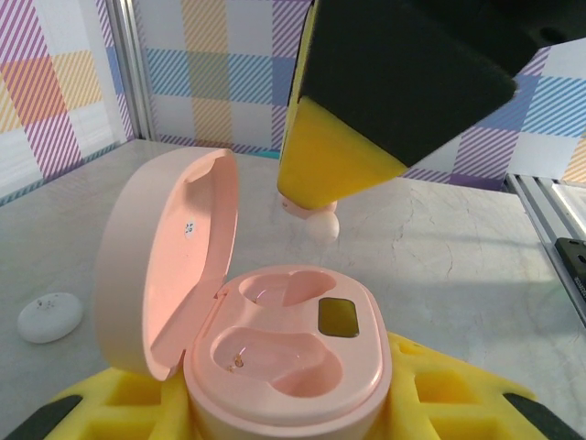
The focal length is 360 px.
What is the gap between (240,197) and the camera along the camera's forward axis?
1.741 ft

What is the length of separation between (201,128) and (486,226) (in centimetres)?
57.4

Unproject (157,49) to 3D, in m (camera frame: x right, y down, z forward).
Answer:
(-0.260, -0.341, 0.708)

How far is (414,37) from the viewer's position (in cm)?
8.1

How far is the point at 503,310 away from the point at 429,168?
14.65 inches

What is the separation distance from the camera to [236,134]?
2.469ft

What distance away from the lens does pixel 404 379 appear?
65 millimetres

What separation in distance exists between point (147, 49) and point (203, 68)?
124 mm

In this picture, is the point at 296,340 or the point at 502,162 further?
the point at 502,162

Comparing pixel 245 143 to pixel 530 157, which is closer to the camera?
pixel 530 157

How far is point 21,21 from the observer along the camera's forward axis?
1.703 ft

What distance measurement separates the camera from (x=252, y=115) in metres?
0.723

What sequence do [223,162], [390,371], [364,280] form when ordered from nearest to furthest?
[390,371], [223,162], [364,280]

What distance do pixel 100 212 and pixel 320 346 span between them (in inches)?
19.51

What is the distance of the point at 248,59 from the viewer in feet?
2.194

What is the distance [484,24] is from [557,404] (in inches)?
11.99

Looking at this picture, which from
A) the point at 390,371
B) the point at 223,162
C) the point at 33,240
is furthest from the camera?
the point at 33,240

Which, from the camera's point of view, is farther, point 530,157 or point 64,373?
point 530,157

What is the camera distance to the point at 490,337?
32.1cm

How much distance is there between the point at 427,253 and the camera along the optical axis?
426 mm

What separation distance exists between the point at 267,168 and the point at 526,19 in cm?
55.1

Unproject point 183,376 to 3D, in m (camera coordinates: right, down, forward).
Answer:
(-0.019, 0.029, 0.066)

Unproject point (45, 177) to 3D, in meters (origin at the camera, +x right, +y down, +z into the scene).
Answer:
(-0.403, -0.073, 0.592)
